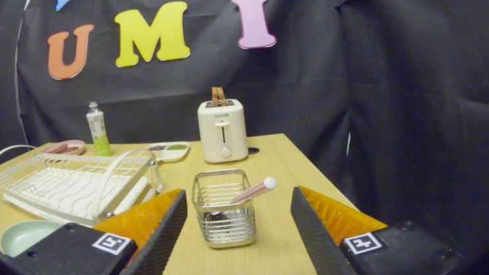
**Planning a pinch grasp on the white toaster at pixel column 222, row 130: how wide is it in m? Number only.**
0.114

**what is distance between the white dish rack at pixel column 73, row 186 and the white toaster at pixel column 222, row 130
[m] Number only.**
0.406

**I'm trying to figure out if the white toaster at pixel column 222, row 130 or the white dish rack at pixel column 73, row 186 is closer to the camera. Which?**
white dish rack

